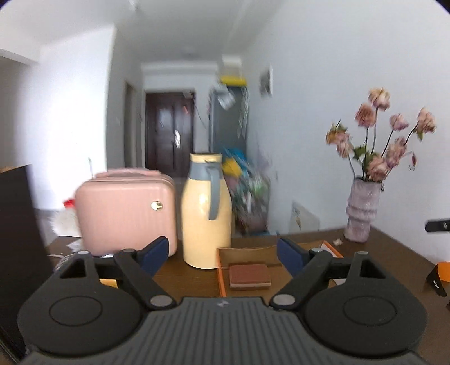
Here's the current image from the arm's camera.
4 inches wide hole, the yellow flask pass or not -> no
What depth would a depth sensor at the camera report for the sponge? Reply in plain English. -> Somewhere near 19.0 inches.
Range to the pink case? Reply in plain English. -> Looks like 20.4 inches.
